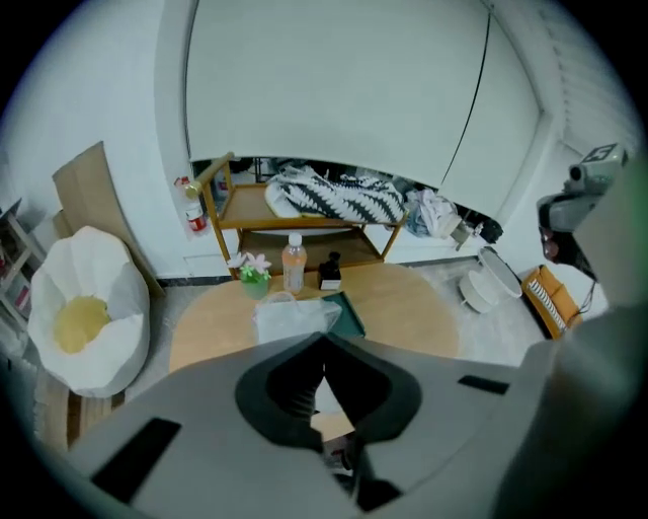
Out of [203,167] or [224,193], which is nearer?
[203,167]

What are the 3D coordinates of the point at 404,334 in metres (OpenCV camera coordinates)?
(0.285, 0.253, 0.463)

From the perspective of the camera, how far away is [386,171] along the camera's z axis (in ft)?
2.857

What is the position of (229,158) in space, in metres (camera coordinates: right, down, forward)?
(-0.335, -0.370, 0.451)

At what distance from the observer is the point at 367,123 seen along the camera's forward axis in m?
0.647

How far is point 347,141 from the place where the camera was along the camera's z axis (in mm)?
706

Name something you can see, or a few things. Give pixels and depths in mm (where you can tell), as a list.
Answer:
- potted flower (253, 276): 397 mm
- wooden shelf (246, 209): 457 mm
- black-and-white striped cloth (340, 194): 447 mm
- capped bottle (295, 263): 386 mm
- leaning cardboard sheet (90, 190)

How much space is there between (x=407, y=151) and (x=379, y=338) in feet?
3.525

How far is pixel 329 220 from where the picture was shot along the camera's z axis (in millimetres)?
452

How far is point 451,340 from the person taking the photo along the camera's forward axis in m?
0.454

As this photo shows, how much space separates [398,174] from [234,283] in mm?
1134

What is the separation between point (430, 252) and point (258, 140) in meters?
1.606

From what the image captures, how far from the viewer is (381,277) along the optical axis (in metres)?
0.638

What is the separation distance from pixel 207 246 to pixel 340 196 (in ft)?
2.541

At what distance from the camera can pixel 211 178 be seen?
12.45 inches

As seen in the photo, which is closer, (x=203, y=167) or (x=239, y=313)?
(x=239, y=313)

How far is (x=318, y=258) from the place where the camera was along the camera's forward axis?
0.680 metres
